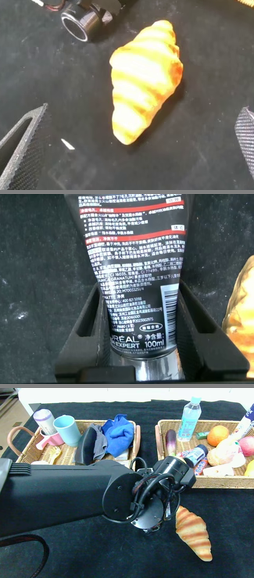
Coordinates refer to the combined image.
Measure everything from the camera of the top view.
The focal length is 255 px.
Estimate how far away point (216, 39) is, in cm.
30.5
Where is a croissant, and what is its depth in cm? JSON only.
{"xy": [144, 83], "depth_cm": 26.9}
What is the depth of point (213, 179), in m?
0.265
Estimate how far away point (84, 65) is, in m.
0.342
